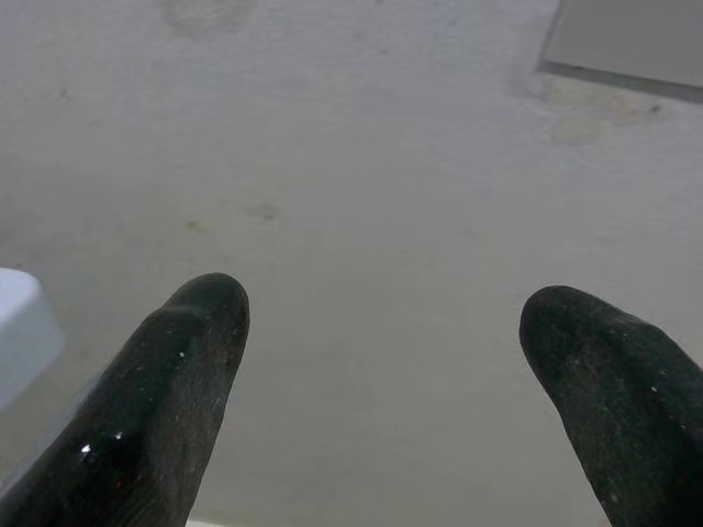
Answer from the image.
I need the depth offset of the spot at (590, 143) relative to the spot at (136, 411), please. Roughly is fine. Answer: about 12 inches
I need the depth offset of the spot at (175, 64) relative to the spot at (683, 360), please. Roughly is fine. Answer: about 12 inches
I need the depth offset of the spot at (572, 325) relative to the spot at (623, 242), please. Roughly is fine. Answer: about -12 inches
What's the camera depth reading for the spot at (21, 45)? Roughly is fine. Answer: about 15 inches
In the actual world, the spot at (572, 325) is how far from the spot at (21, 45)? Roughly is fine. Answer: about 18 inches
